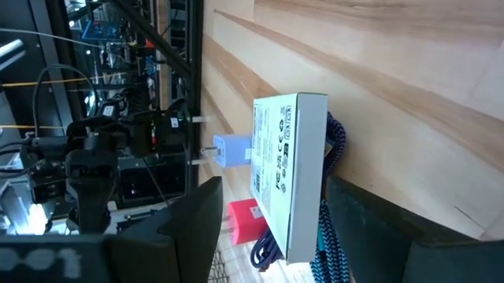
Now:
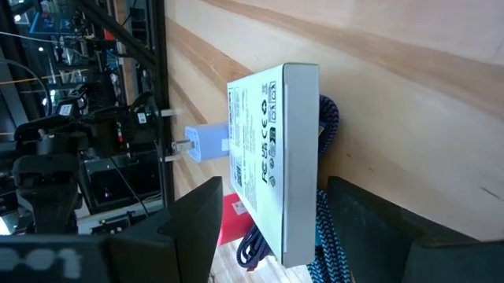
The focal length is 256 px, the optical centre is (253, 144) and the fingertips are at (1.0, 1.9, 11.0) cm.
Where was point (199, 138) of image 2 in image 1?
[225, 146]
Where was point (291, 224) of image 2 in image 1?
[296, 224]
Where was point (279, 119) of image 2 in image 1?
[291, 137]
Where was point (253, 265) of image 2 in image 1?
[265, 266]
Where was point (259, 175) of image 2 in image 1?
[273, 183]
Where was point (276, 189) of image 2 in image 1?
[285, 195]
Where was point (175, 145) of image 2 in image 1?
[203, 150]
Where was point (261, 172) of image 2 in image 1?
[275, 180]
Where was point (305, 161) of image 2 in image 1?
[311, 173]
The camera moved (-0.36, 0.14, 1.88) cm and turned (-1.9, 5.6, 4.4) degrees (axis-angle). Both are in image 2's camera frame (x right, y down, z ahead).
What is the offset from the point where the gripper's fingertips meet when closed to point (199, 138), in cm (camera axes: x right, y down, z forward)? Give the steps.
Same point in image 1: (225, 146)
Lens distortion: small
Corrected for the turn = (225, 146) rotated by (1.9, -5.6, -4.4) degrees = (199, 141)
Disparity in y = 141 - 138 = 3 px, too small to triangulate
Estimated depth: about 18.0 cm
Right of the camera = (x - centre x) * depth / focal length = (199 - 253) * 18.0 / 256 = -3.8 cm
Down from the camera = (y - centre y) * depth / focal length = (138 - 144) * 18.0 / 256 = -0.4 cm
From the fingertips = (right, down, depth) - fingertips = (-3.8, -0.4, 18.0) - (1.0, 1.9, 11.0) = (-4.8, -2.3, 7.0) cm
Would the fingertips close on that exact spot? no
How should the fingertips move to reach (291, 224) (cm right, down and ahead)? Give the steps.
Same point in image 1: (296, 224)
Lens distortion: small
Corrected for the turn = (296, 224) rotated by (1.9, -5.6, -4.4) degrees = (276, 211)
Disparity in x = 276 - 291 = -15 px
Pixels from centre = 276 - 253 = 23 px
Depth = (focal length * move right - pixels from centre * move ahead) / disparity = (256 * (-0.36) - 23 * 1.88) / (-15) = (-92.16 - 43.24) / (-15) = -135.4 / (-15) = 9.0 cm
Right of the camera = (x - centre x) * depth / focal length = (291 - 253) * 9.0 / 256 = 1.3 cm
Down from the camera = (y - centre y) * depth / focal length = (224 - 144) * 9.0 / 256 = 2.8 cm
From the fingertips = (right, down, depth) - fingertips = (1.3, 2.8, 9.0) - (1.0, 1.9, 11.0) = (0.3, 0.9, -2.0) cm
Would the fingertips close on that exact spot? yes
